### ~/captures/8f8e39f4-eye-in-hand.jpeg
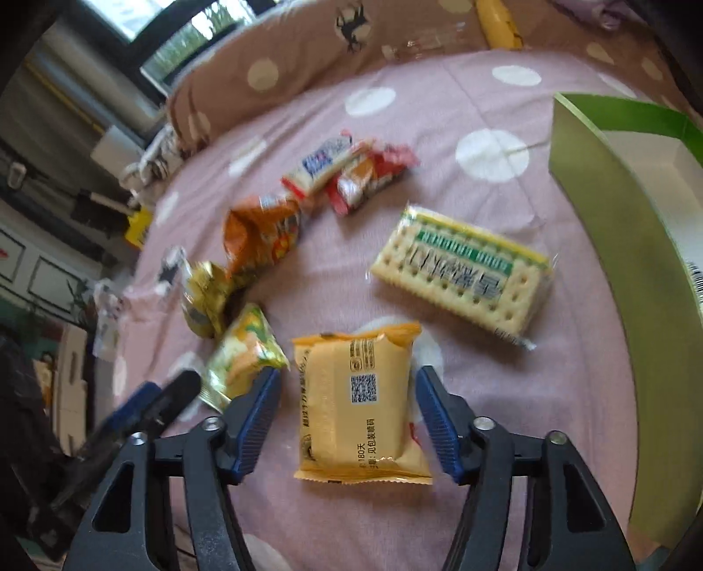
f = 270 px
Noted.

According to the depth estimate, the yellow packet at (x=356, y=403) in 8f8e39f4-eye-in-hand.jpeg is 4 inches from the camera.
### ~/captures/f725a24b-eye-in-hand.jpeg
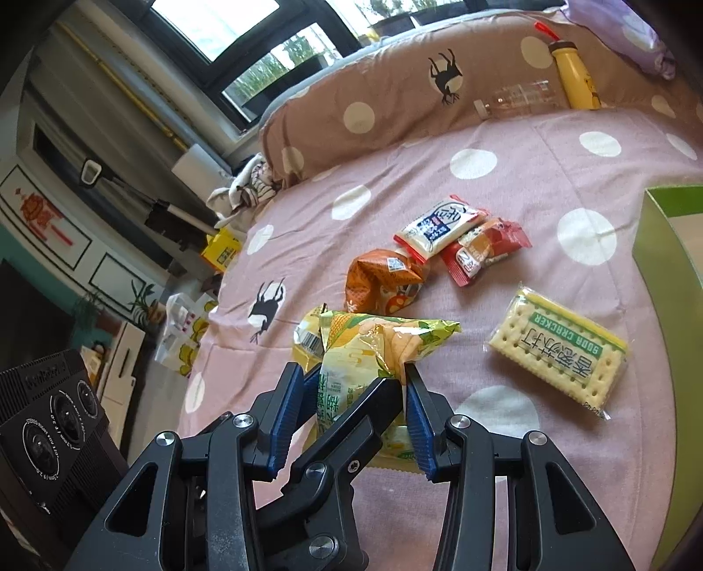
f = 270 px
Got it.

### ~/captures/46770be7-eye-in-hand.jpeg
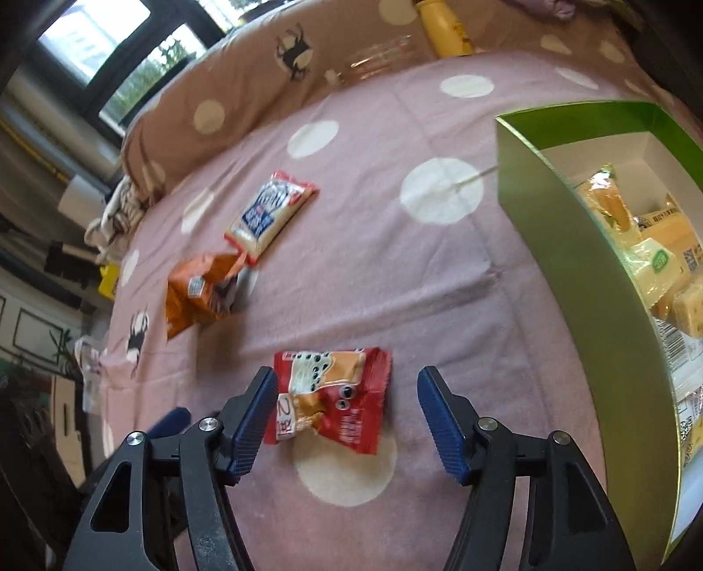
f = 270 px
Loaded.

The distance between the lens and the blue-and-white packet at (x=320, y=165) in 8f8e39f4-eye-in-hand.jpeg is 9 inches.
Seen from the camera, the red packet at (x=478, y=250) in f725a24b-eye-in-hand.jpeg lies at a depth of 9 inches.
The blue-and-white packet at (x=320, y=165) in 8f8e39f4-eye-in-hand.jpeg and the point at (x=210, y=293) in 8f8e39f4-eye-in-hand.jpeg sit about 6 inches from each other.
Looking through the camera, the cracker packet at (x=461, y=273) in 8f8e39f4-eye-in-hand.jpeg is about 6 inches away.
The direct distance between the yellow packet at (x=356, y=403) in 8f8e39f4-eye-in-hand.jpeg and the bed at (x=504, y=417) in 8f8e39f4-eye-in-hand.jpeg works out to 3 inches.
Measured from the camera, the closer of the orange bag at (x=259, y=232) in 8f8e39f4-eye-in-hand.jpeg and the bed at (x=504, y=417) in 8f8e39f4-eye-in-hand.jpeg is the bed.
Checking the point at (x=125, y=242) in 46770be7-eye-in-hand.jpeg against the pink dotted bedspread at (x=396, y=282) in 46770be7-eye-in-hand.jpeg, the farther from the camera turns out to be the point at (x=125, y=242) in 46770be7-eye-in-hand.jpeg.
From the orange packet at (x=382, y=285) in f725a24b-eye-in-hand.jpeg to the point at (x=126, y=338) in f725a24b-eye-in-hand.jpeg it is 81 inches.
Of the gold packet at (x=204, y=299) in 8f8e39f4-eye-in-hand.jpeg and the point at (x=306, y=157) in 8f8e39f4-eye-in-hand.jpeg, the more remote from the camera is the point at (x=306, y=157) in 8f8e39f4-eye-in-hand.jpeg.
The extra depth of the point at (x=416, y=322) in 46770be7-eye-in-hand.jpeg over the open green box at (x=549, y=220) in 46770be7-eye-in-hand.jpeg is 2 inches.
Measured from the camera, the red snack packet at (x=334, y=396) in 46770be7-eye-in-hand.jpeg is 6 inches away.
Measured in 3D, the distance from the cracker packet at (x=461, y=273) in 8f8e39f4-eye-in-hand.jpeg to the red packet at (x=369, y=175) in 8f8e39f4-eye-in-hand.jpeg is 4 inches.
